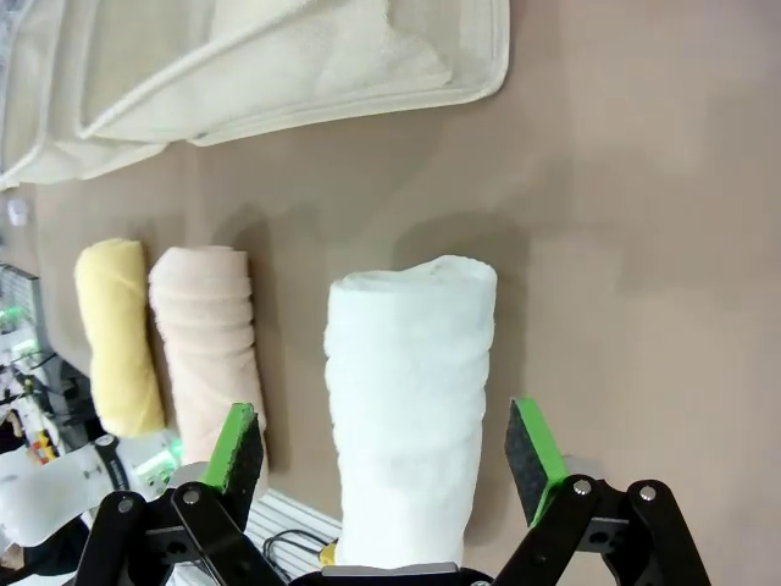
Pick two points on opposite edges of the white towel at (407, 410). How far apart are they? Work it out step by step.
Real size ~ 8.2 cm
Opposite edges: (329, 404), (484, 417)
Size in pixels = sqrt((484 - 329)**2 + (417 - 404)**2) = 156 px
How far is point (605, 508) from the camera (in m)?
0.089
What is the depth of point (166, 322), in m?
0.305
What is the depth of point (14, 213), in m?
1.177
